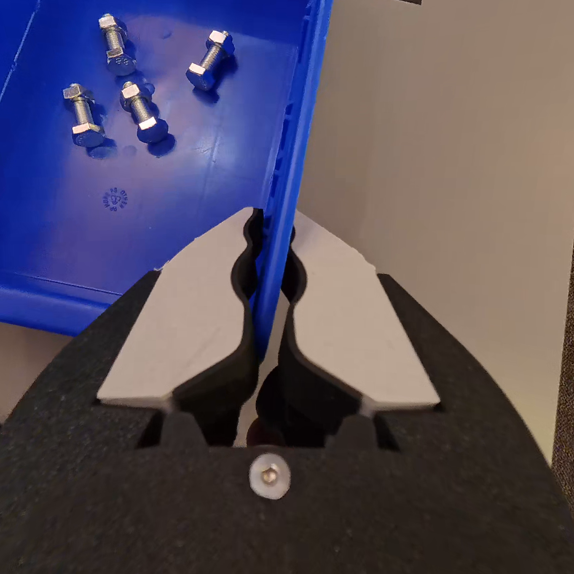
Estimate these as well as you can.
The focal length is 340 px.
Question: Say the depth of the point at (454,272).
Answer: 8.1 in

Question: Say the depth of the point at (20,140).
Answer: 7.4 in

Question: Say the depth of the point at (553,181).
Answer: 8.3 in

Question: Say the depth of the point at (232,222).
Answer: 4.4 in

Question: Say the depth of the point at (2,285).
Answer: 5.1 in

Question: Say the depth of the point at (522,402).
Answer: 8.0 in

